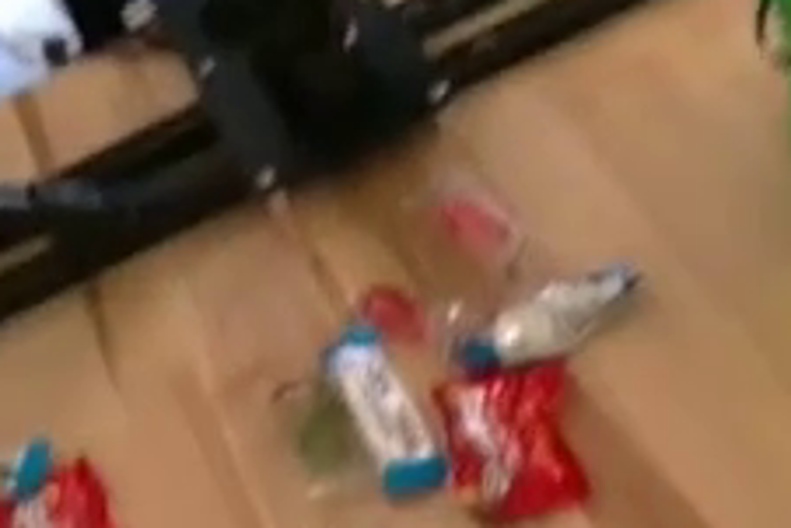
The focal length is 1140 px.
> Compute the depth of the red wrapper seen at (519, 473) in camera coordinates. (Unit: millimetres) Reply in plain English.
The estimated depth of the red wrapper seen at (519, 473) from the camera is 506 mm.
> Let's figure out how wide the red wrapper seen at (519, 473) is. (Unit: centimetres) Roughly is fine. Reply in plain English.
For the red wrapper seen at (519, 473), the width is 5 cm.
